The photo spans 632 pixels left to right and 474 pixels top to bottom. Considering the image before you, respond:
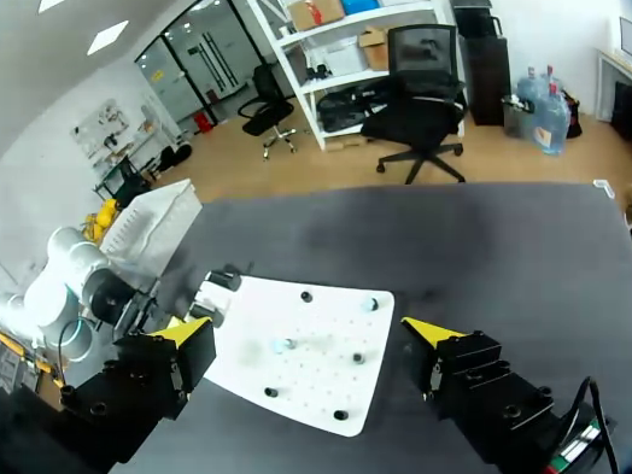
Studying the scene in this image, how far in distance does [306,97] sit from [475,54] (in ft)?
4.430

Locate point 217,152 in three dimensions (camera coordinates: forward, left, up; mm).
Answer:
(3086, 1303, 1119)

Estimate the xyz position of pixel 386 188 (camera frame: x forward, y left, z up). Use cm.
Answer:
(38.5, -11.0, 7.5)

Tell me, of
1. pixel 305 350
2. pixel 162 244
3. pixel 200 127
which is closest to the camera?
pixel 305 350

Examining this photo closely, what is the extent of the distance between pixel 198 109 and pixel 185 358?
4.937 meters

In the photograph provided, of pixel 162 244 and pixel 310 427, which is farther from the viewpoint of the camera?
pixel 162 244

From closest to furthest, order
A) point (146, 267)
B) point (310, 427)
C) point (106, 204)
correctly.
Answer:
1. point (310, 427)
2. point (146, 267)
3. point (106, 204)

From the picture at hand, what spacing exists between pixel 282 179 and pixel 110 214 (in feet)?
6.955

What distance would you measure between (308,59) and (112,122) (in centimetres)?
360.0

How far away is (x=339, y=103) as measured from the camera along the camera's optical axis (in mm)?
1785

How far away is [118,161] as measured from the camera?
3.174 meters

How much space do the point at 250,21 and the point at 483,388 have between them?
414.1cm

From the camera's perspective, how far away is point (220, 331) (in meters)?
0.315

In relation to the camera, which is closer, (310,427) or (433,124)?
(310,427)

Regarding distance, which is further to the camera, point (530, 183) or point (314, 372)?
point (530, 183)

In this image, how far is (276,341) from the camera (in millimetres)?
276

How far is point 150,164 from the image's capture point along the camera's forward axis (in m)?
3.724

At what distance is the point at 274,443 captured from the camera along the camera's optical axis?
19.9 cm

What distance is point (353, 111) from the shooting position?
1765 millimetres

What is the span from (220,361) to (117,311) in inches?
6.29

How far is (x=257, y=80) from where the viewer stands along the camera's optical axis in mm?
2018

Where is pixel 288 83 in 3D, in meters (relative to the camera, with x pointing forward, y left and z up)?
(3.109, 0.379, 2.147)

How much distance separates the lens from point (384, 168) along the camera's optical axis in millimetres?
1594
